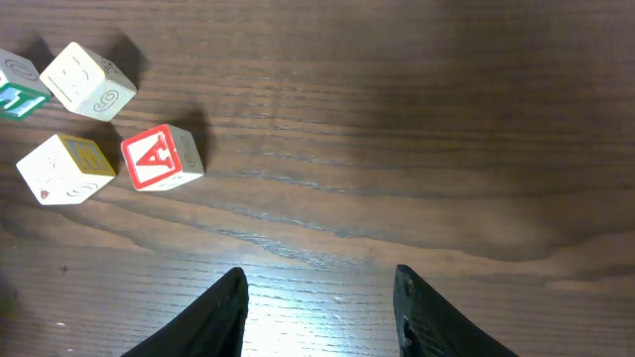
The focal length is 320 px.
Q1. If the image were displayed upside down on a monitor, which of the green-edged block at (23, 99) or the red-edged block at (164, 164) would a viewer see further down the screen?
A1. The green-edged block

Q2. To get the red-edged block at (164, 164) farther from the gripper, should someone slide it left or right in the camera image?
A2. Left

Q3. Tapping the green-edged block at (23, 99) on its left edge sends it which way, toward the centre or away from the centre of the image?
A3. Toward the centre

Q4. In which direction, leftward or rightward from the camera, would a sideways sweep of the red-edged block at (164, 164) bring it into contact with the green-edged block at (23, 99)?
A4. Leftward

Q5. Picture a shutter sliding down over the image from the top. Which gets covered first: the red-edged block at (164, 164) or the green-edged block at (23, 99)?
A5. The green-edged block

